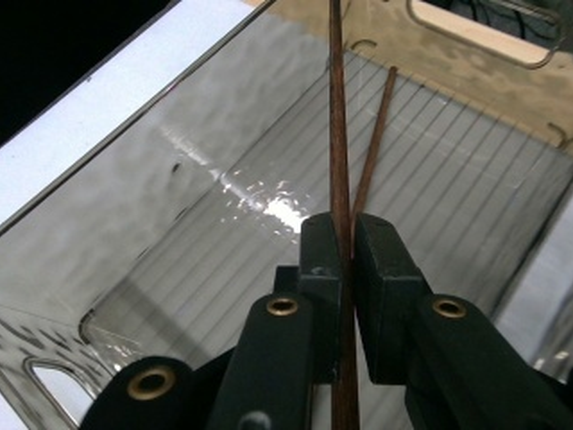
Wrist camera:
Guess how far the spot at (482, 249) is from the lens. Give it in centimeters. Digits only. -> 19.5
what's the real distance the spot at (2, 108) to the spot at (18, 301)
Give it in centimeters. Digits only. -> 23.9
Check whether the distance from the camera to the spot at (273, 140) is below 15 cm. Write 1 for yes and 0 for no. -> 0
